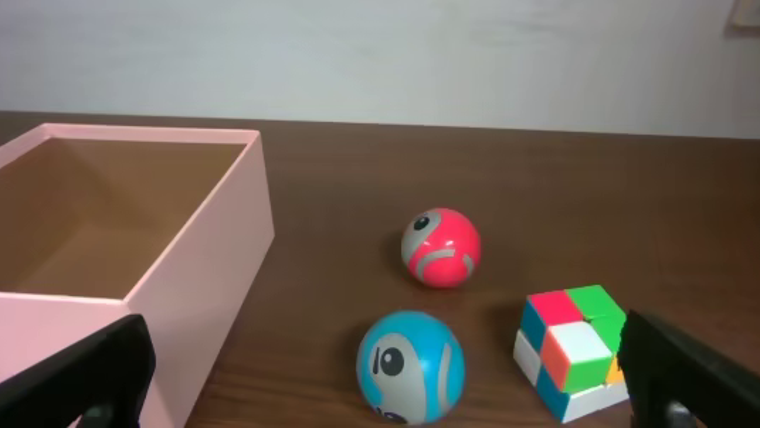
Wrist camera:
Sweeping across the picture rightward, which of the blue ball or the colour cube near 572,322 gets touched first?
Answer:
The blue ball
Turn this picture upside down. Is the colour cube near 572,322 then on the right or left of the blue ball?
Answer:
Left
